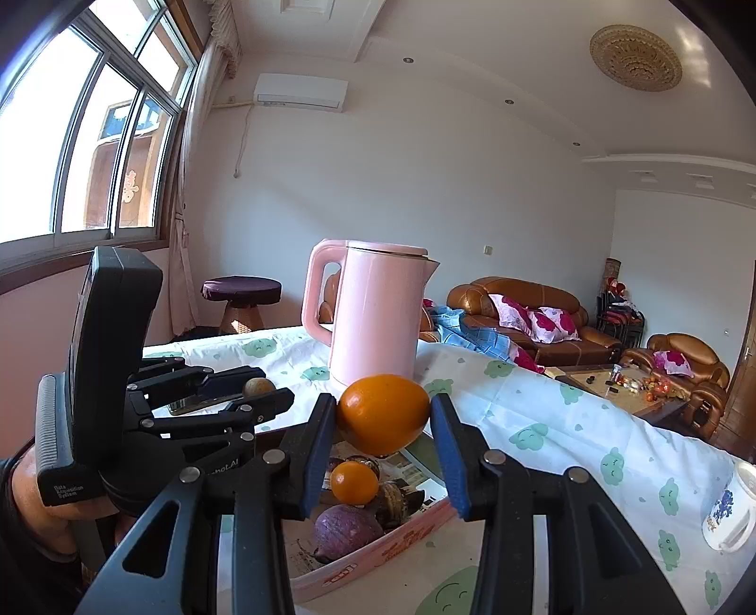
[request] what depth is the pink-rimmed tray at (379, 558) at
Report lengths in metres.
[reply] I'd estimate 0.163 m.
[request] open gripper how much for the large orange at (382, 414)? Report lengths in metres.
[reply] Roughly 0.035 m.
[request] If you measured from the camera, would the purple round fruit at (348, 530) or the small mandarin at (354, 483) be closer?
[reply] The closer one is the purple round fruit.
